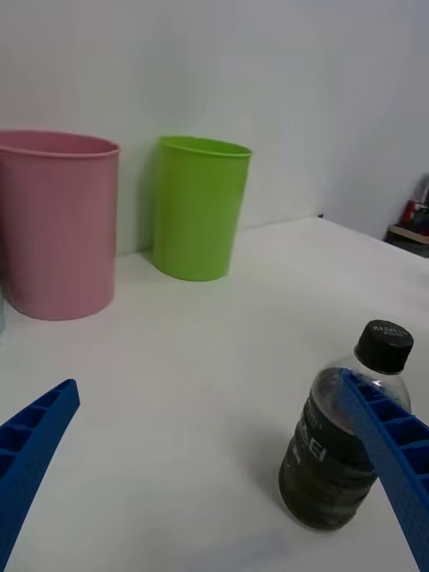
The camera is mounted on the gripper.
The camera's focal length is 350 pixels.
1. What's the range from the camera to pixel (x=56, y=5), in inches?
Depth: 17.3 inches.
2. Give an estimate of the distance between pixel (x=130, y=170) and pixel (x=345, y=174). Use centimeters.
Roughly 77.1 centimeters in a straight line.
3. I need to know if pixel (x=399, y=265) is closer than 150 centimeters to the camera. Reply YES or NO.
YES
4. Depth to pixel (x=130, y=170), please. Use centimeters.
It's roughly 60.7 centimeters from the lens.
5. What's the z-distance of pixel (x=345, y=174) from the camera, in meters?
That's 1.110 meters.
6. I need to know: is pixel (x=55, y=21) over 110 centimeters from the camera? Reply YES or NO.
NO
